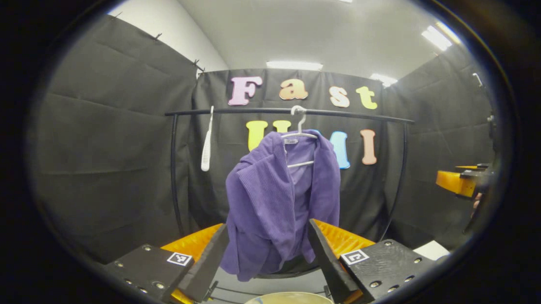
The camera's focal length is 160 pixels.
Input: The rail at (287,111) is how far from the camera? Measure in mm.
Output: 442mm
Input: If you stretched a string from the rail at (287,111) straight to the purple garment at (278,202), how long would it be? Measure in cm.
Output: 28.8cm
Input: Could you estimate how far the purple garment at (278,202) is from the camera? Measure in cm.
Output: 35.0cm
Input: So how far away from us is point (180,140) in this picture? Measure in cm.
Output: 101.7cm
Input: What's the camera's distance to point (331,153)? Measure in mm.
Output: 460mm
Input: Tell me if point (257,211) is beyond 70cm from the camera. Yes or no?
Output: No
